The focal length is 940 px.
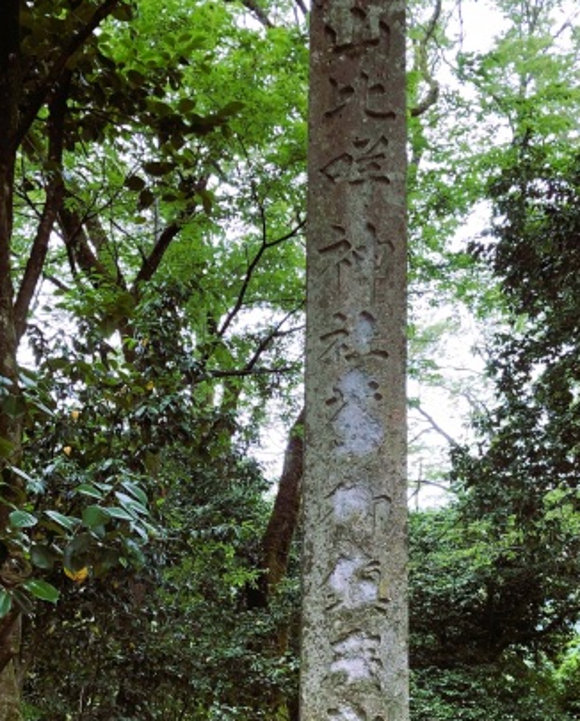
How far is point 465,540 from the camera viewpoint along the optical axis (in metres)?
12.3

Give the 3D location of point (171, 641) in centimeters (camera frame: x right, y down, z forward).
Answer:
(-76, 182, 594)

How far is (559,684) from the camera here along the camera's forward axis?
1185cm

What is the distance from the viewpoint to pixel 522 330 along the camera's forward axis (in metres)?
9.68

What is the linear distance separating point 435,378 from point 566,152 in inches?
294

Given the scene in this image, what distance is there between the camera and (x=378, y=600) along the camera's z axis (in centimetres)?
321

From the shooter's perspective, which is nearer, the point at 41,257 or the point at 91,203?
the point at 41,257

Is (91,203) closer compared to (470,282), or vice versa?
(91,203)

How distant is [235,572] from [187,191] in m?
4.34

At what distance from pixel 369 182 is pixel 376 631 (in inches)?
65.9

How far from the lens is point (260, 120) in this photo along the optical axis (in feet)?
26.9

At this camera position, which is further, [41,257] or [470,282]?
[470,282]

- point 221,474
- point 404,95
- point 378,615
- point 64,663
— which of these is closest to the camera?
point 378,615

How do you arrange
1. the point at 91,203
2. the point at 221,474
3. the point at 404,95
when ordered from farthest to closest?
1. the point at 221,474
2. the point at 91,203
3. the point at 404,95

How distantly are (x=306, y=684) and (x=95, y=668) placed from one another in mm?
2480

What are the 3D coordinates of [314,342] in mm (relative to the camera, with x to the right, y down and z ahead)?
(92, -62, 3551)

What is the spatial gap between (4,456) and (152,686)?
4.00 m

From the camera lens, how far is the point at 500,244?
9360 millimetres

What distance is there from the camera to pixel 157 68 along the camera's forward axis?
447 centimetres

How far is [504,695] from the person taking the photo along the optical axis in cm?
1130

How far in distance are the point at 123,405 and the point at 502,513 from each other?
21.3ft

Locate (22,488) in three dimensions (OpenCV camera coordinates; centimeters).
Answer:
(-76, 37, 268)

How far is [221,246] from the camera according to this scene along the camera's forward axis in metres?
9.52
